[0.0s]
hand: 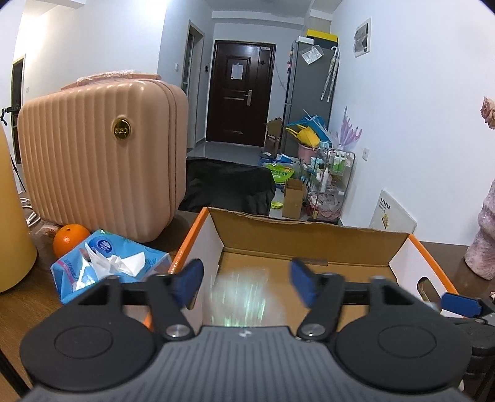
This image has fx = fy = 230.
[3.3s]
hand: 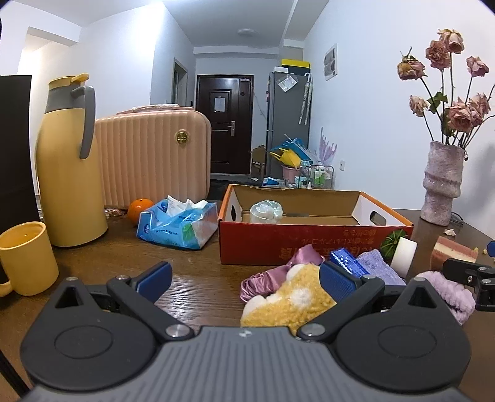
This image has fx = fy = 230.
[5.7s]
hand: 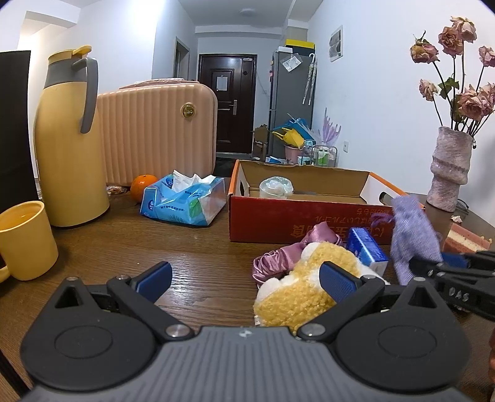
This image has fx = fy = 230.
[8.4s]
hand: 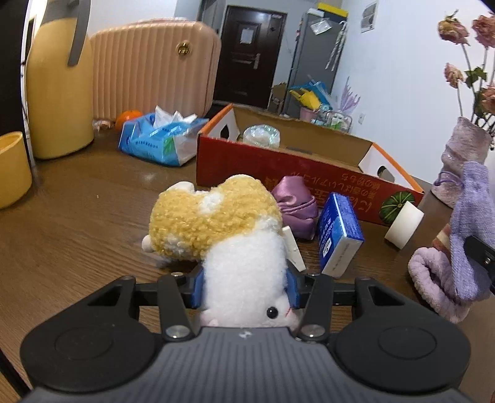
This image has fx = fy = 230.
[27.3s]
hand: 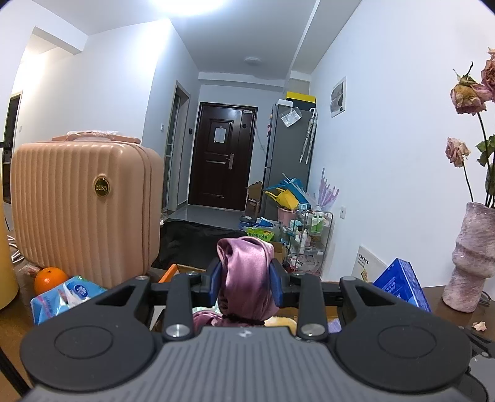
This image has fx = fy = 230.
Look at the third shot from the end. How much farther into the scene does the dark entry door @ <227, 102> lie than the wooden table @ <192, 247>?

Roughly 4020 mm

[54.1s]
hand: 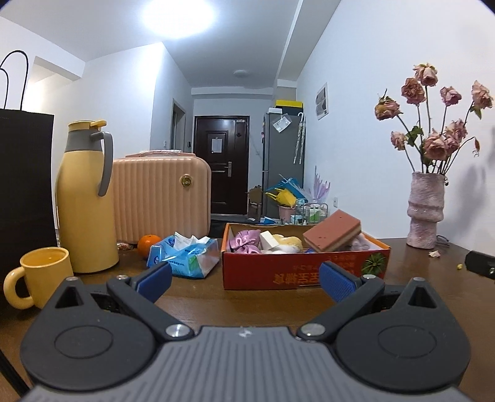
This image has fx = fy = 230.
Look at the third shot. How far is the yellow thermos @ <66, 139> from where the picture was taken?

Roughly 272 mm

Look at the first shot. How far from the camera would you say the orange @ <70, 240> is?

Roughly 240 mm

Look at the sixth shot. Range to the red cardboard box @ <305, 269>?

Roughly 378 mm

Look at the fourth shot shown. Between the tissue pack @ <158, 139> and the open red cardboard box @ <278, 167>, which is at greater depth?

The tissue pack

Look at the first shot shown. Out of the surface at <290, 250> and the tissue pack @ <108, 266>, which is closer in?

The tissue pack @ <108, 266>

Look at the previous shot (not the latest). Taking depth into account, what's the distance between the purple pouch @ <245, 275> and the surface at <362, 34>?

Roughly 2086 mm

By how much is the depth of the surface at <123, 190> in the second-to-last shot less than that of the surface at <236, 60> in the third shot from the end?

3626 mm

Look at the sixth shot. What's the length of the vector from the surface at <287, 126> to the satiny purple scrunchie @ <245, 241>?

Roughly 2882 mm

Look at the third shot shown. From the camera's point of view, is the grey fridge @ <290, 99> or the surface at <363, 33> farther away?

The grey fridge @ <290, 99>

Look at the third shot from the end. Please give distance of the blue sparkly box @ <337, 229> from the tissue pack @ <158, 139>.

Roughly 278 mm

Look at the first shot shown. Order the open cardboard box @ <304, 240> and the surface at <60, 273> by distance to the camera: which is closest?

The surface at <60, 273>

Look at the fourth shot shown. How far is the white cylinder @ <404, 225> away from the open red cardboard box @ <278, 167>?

Roughly 174 mm

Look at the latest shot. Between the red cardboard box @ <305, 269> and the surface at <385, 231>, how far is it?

Roughly 1029 mm

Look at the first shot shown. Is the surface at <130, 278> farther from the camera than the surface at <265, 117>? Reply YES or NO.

NO

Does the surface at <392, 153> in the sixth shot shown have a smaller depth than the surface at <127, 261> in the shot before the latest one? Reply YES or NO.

NO

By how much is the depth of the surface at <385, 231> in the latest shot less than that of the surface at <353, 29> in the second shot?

175 mm

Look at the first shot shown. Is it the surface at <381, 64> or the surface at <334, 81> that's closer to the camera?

The surface at <381, 64>

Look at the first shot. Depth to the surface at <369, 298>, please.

Roughly 73 mm

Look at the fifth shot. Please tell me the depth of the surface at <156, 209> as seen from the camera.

Roughly 379 mm

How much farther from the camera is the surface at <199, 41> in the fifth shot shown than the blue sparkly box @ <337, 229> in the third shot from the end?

2515 mm

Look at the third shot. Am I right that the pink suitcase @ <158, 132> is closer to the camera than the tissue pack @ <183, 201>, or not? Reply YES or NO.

NO

